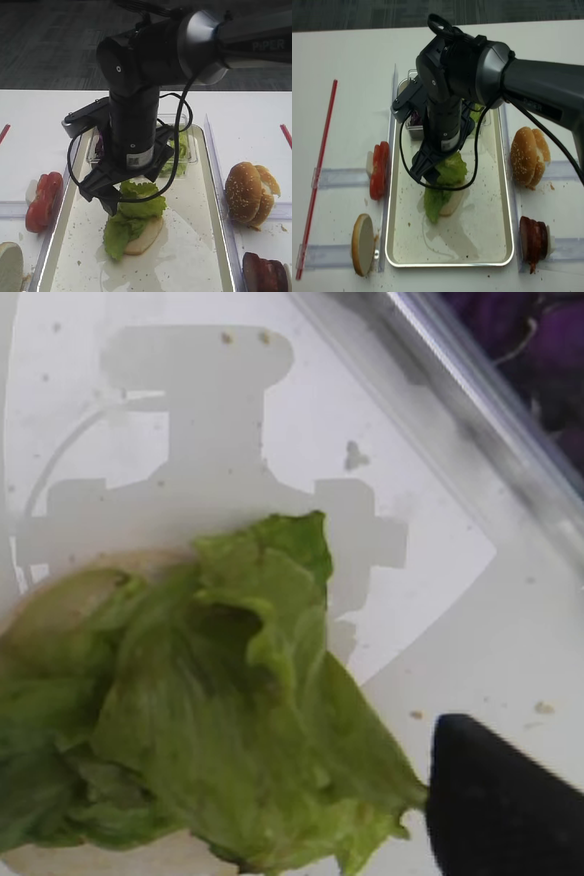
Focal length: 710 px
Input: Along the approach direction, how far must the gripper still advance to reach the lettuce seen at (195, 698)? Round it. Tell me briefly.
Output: Still 2 cm.
